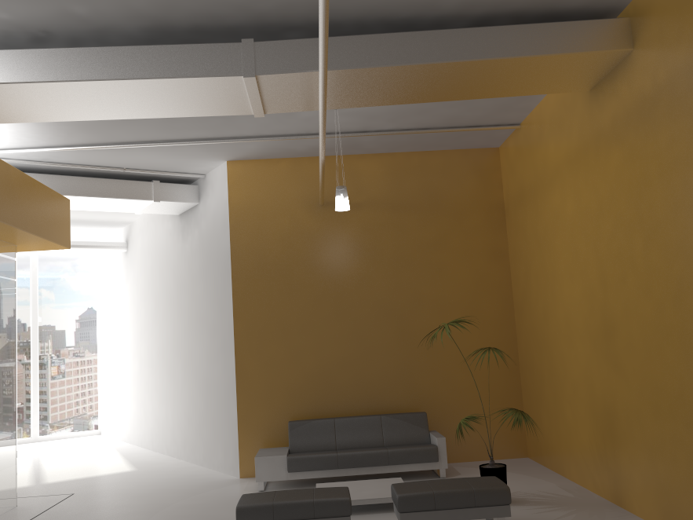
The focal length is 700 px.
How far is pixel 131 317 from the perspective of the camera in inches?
563

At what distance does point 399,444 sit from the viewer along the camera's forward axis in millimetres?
9259

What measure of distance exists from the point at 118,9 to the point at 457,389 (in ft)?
22.1

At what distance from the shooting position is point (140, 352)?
1371 cm

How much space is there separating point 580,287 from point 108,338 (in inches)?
458

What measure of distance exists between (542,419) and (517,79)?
15.3 feet

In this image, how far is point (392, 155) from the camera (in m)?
10.3

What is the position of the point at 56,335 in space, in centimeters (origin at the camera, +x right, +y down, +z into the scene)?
(-673, 174, 1615)

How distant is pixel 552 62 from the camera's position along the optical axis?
20.0 ft

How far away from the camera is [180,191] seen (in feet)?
35.9

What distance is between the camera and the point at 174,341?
12014 millimetres

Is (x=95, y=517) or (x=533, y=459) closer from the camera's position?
(x=95, y=517)

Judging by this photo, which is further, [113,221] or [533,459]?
[113,221]

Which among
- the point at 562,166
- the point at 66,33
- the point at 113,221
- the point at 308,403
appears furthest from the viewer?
the point at 113,221

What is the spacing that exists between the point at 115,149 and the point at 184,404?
448 cm

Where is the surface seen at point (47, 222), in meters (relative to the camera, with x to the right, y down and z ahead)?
(-3.81, -0.48, 8.87)

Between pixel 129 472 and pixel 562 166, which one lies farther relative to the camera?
pixel 129 472

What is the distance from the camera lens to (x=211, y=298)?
1060 cm

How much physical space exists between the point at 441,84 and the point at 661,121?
1.92m

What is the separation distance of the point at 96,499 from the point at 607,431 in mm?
6178

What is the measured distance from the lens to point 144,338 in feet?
44.4

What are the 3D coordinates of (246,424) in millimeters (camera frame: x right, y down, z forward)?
(-1400, 2291, 9722)

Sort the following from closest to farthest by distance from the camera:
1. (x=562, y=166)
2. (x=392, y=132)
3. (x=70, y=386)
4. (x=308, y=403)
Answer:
(x=562, y=166), (x=392, y=132), (x=308, y=403), (x=70, y=386)
